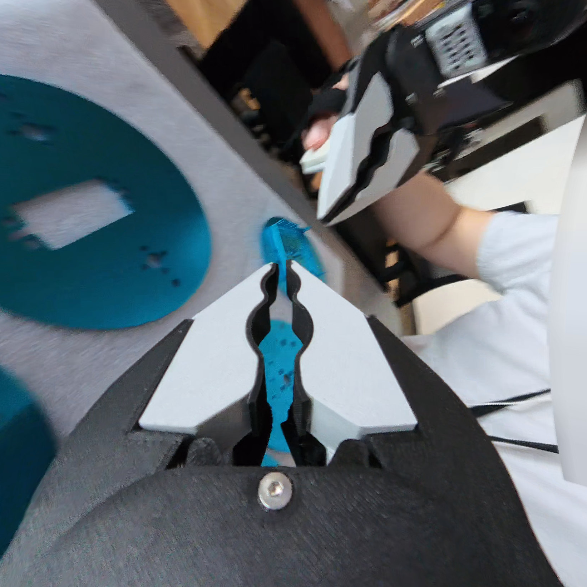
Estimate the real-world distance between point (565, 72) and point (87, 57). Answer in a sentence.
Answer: The 3D distance between point (565, 72) and point (87, 57) comes to 671.5 cm.
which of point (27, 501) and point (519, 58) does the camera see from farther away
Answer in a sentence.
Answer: Between point (27, 501) and point (519, 58), the greater distance from the camera belongs to point (519, 58).
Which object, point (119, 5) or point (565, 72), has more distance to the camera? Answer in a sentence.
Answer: Of the pair point (119, 5) and point (565, 72), the one farther out is point (565, 72).
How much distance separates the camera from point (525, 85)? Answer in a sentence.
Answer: Point (525, 85) sits 456.7 cm from the camera.
